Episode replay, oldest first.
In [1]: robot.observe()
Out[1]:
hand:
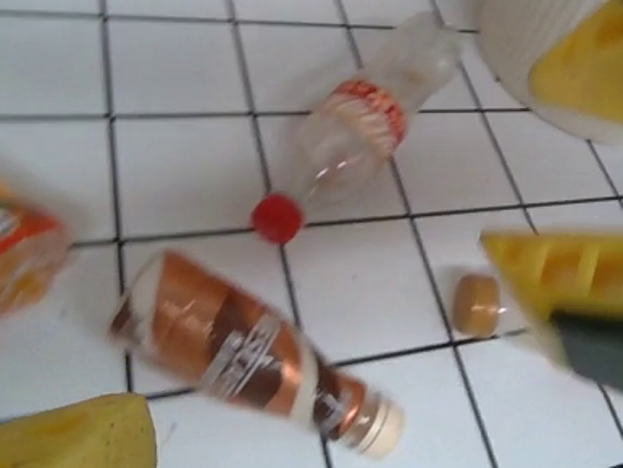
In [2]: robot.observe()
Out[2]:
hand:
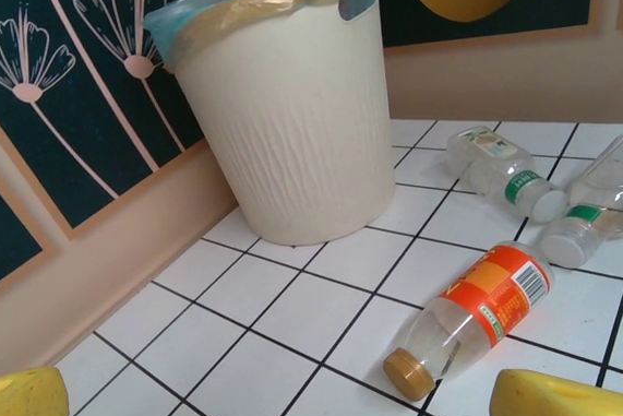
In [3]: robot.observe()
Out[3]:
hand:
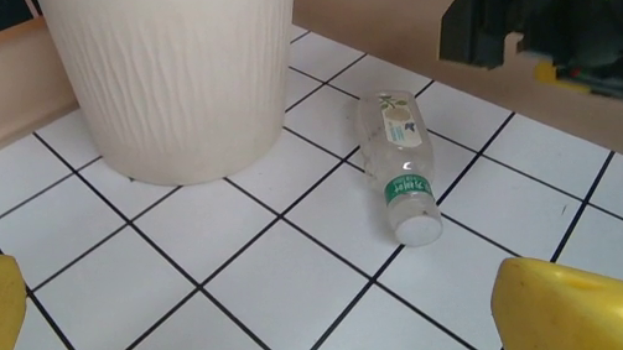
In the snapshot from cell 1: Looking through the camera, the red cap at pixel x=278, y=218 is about 39 centimeters away.
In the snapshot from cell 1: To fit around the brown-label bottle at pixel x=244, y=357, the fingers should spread 5 centimeters.
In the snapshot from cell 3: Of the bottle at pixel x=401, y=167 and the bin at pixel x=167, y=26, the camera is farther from the bottle.
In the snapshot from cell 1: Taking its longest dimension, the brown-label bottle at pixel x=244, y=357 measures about 17 centimeters.
